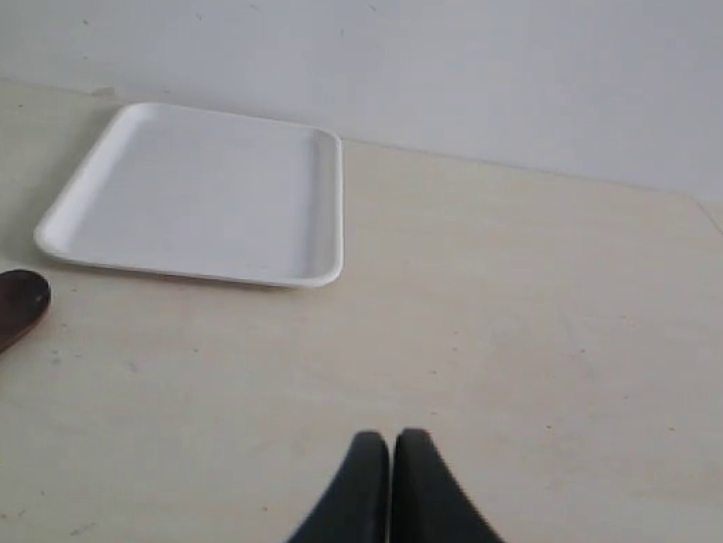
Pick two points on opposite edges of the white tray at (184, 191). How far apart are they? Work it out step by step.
Actual size ≈ 19.6 cm
Opposite edges: (72, 178), (342, 209)
Size in pixels = √((342 - 72)² + (209 - 178)²) = 272 px
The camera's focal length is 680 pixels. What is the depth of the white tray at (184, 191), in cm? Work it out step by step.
Distance = focal length · actual size / size in pixels = 680 · 19.6 / 272 = 49.0 cm
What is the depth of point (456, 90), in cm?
63.9
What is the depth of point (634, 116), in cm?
65.2
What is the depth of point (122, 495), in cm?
30.6
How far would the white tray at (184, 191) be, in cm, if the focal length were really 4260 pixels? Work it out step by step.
Distance = focal length · actual size / size in pixels = 4260 · 19.6 / 272 = 307.0 cm
